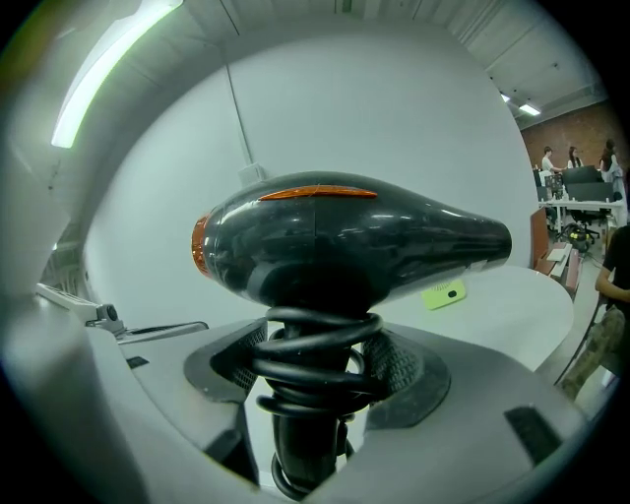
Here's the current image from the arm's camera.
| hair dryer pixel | (345, 240) |
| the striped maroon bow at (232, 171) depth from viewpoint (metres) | Not in view. |
